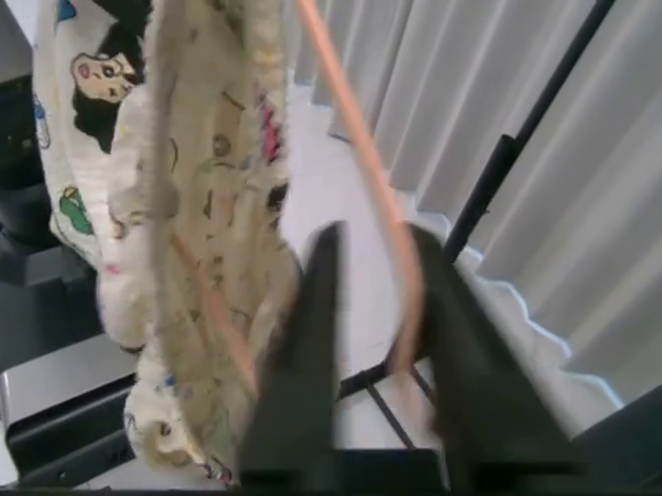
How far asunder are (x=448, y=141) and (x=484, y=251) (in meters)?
0.421

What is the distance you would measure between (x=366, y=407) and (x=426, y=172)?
97.0 centimetres

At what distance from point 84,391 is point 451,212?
1542 millimetres

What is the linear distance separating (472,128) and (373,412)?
99.6 cm

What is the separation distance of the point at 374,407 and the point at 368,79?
1.312m

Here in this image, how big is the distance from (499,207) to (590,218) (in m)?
0.316

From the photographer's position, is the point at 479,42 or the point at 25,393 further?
the point at 479,42

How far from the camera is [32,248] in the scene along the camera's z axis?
432 millimetres

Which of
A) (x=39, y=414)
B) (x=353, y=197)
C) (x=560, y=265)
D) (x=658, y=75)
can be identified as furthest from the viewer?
(x=353, y=197)

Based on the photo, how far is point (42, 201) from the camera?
40.5 centimetres

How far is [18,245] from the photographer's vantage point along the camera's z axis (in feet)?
1.410

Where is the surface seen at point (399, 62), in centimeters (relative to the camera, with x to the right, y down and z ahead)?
(25.8, -70.5, 167.5)

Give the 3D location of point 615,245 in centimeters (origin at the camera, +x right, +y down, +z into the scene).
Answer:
(79.3, -0.6, 121.6)

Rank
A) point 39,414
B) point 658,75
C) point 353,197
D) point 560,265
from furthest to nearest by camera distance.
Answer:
point 353,197 > point 560,265 > point 658,75 > point 39,414

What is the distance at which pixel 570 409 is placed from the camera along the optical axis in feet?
4.147

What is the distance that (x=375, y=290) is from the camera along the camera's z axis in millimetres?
1442

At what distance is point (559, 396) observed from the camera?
1290 mm

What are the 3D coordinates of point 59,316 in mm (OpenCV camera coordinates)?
(-243, 61, 398)

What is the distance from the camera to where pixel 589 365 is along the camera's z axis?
1335mm

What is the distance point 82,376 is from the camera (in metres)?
0.365

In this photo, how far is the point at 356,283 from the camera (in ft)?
4.724

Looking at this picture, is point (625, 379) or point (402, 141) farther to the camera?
point (402, 141)

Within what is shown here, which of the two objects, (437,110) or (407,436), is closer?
(407,436)
